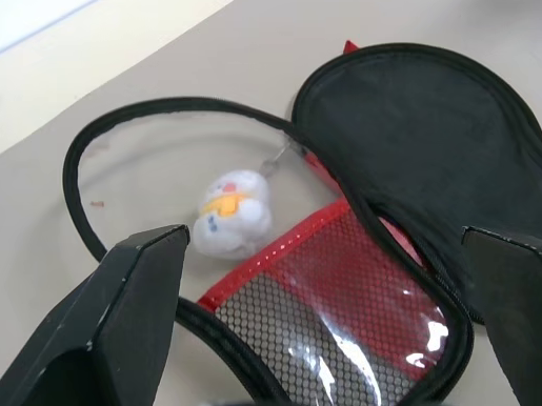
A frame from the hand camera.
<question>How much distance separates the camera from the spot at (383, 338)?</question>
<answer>The spot at (383, 338) sits about 7.5 in away.</answer>
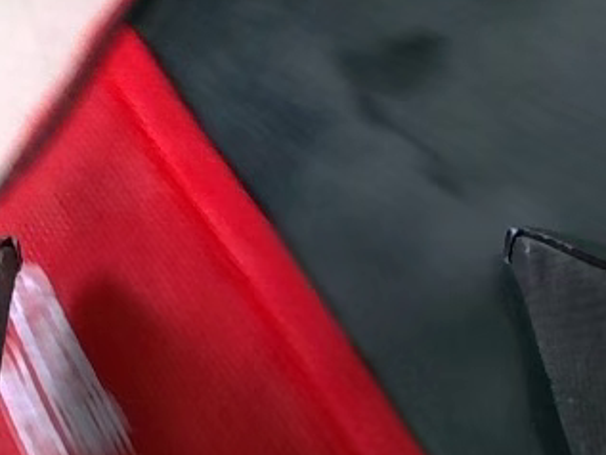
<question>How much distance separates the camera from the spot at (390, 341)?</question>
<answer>The spot at (390, 341) sits about 4.3 in away.</answer>
